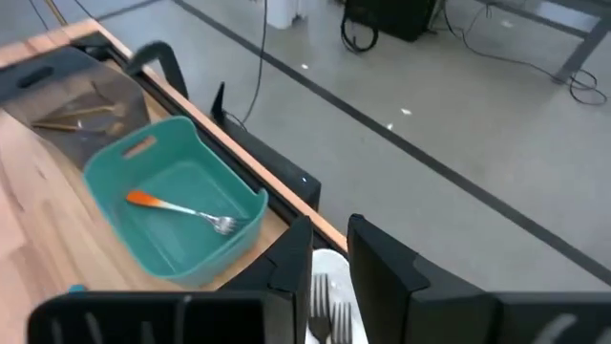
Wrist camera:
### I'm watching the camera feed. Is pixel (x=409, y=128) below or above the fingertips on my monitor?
above

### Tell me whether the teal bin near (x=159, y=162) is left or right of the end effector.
left

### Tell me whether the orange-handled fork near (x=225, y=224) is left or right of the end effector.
left

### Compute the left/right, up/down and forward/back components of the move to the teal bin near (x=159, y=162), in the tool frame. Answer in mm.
214 left, then 84 down, then 318 forward

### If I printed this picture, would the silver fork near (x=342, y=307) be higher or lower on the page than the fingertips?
lower

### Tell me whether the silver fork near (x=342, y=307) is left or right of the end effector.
right

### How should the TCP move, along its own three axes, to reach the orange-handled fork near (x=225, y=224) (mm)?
109 left, then 144 down, then 251 forward

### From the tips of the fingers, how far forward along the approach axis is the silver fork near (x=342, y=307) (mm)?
174

